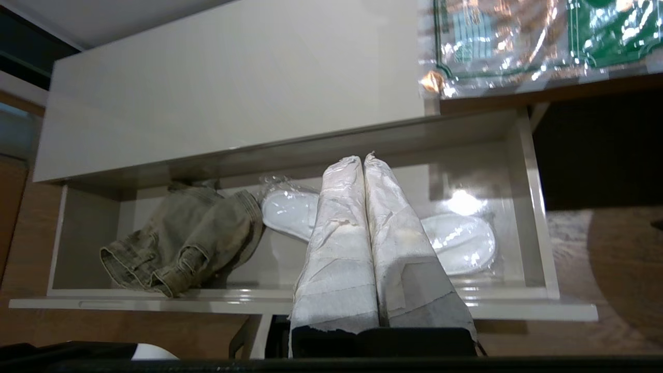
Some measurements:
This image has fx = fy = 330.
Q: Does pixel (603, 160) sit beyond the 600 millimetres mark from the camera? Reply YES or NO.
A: YES
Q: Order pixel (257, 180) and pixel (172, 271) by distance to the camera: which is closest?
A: pixel (172, 271)
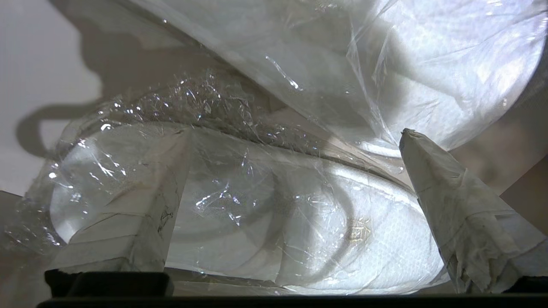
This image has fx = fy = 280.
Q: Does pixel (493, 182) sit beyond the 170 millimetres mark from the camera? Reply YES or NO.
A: YES
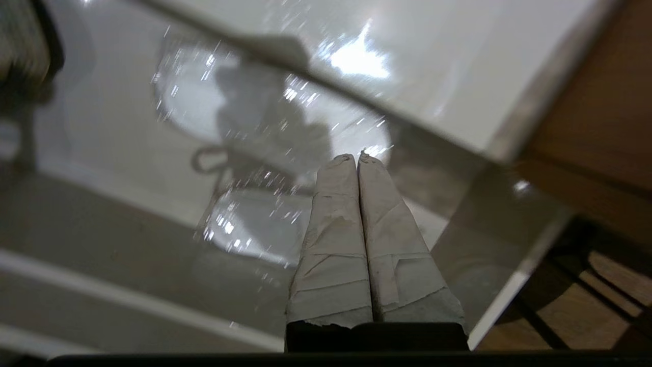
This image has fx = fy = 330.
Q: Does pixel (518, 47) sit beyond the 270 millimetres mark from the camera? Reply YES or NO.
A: NO
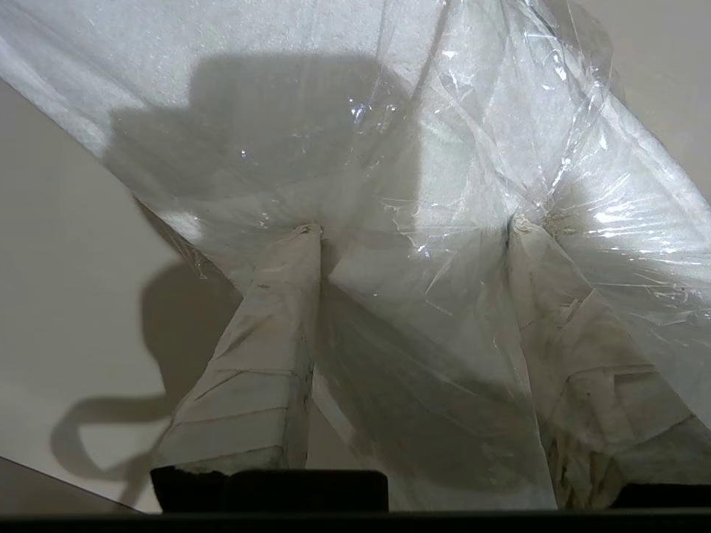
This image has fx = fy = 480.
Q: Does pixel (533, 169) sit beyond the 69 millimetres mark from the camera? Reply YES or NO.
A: YES
